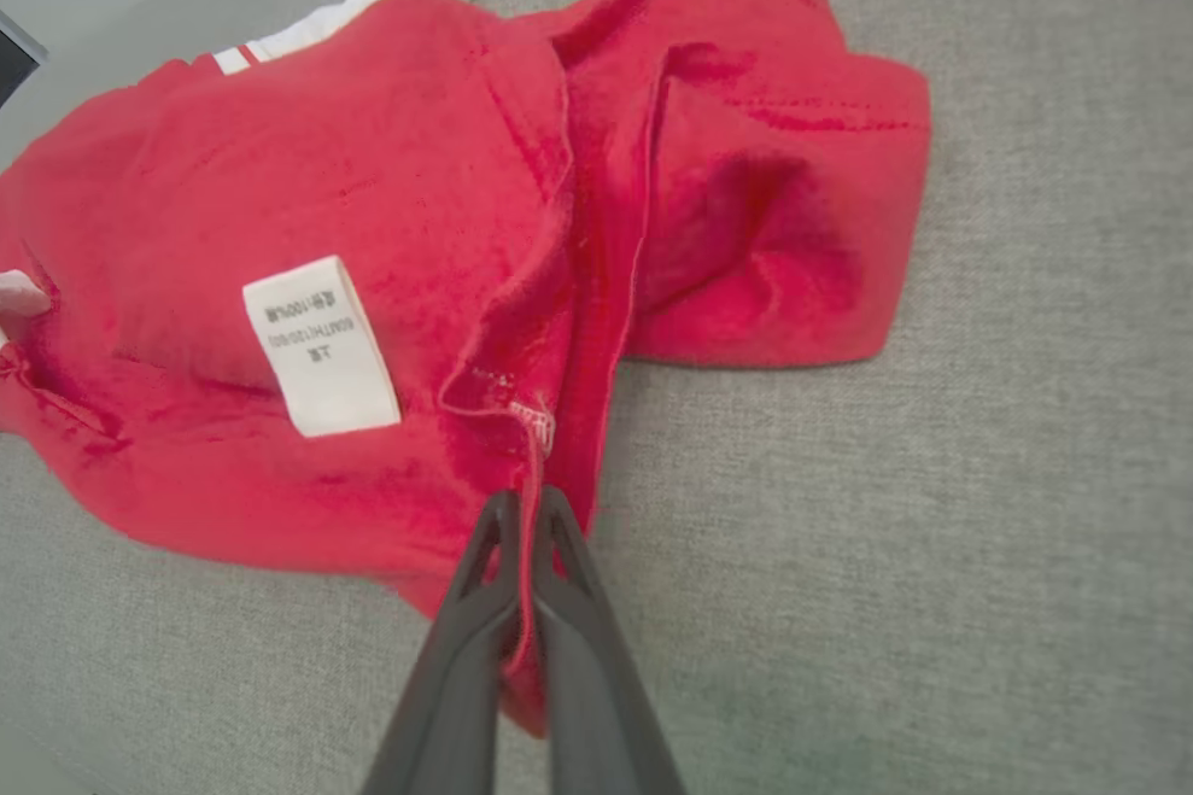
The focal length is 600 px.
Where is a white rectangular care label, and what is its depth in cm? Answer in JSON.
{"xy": [322, 343], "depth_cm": 13.1}
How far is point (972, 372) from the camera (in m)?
0.107
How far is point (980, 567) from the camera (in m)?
0.098
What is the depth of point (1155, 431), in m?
0.093
